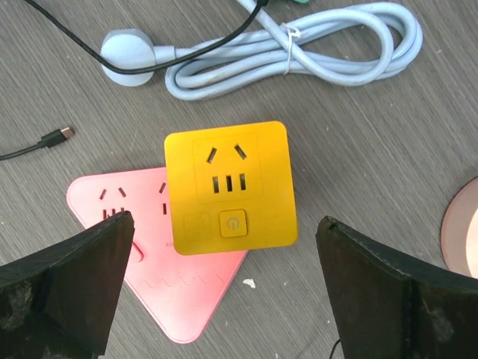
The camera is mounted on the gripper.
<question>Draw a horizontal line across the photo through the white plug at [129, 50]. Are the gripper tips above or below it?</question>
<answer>Below.</answer>
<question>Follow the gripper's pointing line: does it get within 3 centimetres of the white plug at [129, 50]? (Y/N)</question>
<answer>N.</answer>
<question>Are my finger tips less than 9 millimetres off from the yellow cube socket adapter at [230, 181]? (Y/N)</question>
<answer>N.</answer>
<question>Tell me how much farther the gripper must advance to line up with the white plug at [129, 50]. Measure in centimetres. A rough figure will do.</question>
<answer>Around 12 centimetres.</answer>
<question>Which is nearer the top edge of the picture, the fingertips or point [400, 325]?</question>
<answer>The fingertips.</answer>
